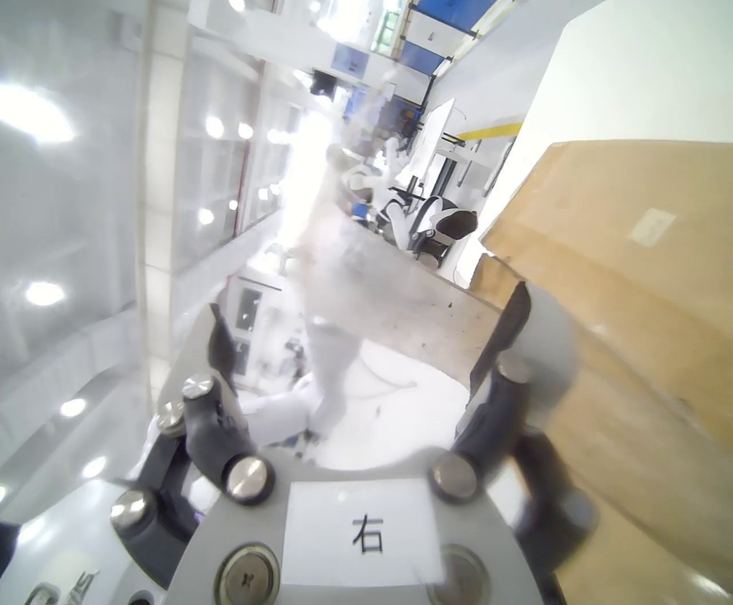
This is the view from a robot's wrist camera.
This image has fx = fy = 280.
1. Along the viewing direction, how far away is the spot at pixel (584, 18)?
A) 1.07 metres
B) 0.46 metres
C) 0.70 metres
B) 0.46 metres
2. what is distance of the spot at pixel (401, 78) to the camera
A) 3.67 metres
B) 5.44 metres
B) 5.44 metres
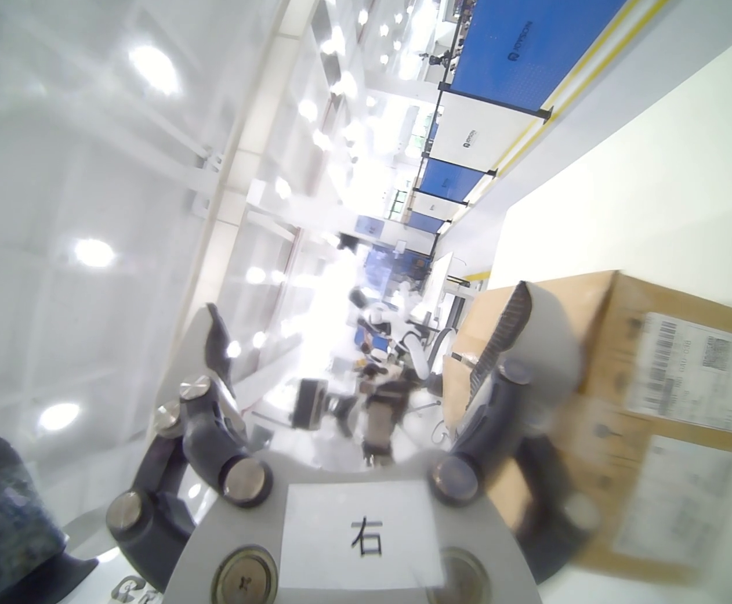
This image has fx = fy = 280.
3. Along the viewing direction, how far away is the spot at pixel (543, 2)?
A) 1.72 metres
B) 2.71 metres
A) 1.72 metres
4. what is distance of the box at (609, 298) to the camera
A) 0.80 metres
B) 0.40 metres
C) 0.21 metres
C) 0.21 metres
